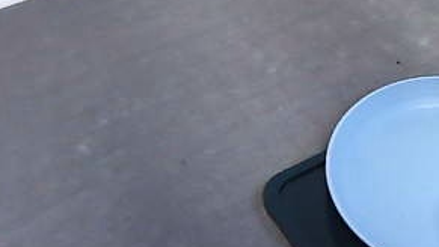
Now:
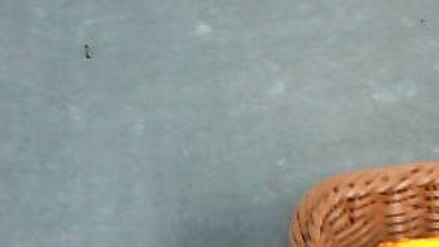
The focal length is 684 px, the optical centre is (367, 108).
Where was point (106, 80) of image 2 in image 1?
out of view
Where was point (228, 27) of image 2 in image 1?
[5, 228]
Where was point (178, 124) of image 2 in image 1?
out of view
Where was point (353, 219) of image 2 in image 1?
out of view
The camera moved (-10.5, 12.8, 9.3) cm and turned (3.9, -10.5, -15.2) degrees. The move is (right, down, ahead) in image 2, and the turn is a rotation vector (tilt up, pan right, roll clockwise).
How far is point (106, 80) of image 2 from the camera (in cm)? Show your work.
Match in image 1: out of view, so can't triangulate
Depth by eye ≈ 45.0 cm
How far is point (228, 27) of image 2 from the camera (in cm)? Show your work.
Match in image 1: (5, 228)
Lens distortion: small
Without the rotation = (5, 228) rotated by (-3.9, 10.5, 15.2) degrees = (126, 188)
Parallax in y = 188 - 27 = 161 px
Pixels from centre = 188 - 108 = 80 px
Depth = (focal length · move down - pixels from centre · move ahead) / parallax = (684 · 12.8 - 80 · 9.3) / 161 = (8755.2 - 744) / 161 = 8011.2 / 161 = 49.8 cm
